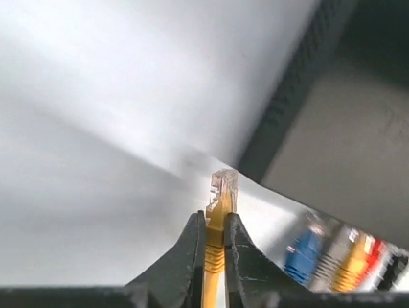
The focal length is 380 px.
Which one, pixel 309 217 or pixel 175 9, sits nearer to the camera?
pixel 175 9

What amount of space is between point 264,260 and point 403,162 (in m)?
0.116

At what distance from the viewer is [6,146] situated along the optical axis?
0.131 meters

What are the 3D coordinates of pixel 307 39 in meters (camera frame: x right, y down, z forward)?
(0.043, -0.047, 0.157)

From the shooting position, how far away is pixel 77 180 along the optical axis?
14.3 centimetres

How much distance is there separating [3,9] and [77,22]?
0.84 inches

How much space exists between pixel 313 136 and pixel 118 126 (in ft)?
0.253

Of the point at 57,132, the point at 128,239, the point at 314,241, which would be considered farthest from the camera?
the point at 314,241

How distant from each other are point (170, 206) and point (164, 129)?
0.033 m

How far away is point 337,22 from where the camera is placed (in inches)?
5.61

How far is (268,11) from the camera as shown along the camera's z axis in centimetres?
15.5

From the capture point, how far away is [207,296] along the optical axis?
0.477 ft

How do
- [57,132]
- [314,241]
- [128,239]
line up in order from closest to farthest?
[57,132] → [128,239] → [314,241]

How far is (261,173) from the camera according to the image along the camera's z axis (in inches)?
6.05

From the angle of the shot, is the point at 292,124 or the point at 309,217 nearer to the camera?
the point at 292,124

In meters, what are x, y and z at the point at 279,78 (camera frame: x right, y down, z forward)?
(0.033, -0.032, 0.165)

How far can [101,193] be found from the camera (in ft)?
0.485

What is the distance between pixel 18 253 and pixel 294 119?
0.117m

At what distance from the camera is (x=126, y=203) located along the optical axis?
6.01 inches

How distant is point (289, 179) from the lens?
15.3 cm

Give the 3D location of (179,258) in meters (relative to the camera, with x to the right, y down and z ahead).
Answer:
(-0.007, 0.028, 0.098)

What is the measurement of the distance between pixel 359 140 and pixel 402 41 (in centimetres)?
4.4
